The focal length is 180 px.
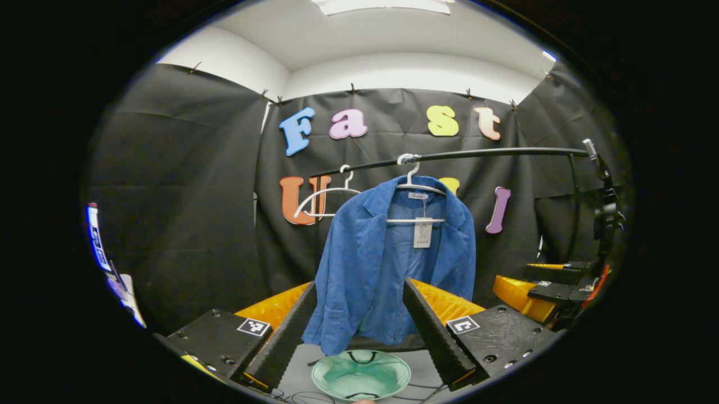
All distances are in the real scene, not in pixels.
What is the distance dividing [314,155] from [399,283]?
82.9 cm

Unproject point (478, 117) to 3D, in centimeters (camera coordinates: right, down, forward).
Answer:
(68.3, -56.6, 73.1)

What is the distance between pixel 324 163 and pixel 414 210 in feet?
2.13

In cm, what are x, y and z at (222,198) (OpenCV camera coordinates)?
(-69.8, -4.1, 73.3)

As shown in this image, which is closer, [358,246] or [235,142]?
[358,246]

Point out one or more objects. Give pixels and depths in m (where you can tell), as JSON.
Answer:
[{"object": "empty white hanger", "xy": [326, 199]}, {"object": "flat green laundry hamper", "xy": [360, 375]}, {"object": "black rail", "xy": [483, 152], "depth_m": 0.289}, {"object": "screen", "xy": [96, 235]}, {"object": "blue jacket", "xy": [387, 264], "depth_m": 0.436}]

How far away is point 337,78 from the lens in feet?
4.84

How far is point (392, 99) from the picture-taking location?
2.856 ft

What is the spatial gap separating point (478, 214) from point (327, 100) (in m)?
1.17

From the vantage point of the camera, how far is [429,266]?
0.42 metres

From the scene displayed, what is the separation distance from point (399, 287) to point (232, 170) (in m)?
0.99

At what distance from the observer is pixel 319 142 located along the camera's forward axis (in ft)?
3.08

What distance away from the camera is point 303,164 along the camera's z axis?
94.8cm

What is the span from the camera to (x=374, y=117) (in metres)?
0.89

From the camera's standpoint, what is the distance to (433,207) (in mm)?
422

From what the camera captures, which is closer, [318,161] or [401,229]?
[401,229]

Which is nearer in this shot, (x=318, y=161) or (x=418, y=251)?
(x=418, y=251)

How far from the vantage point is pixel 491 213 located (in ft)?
2.41
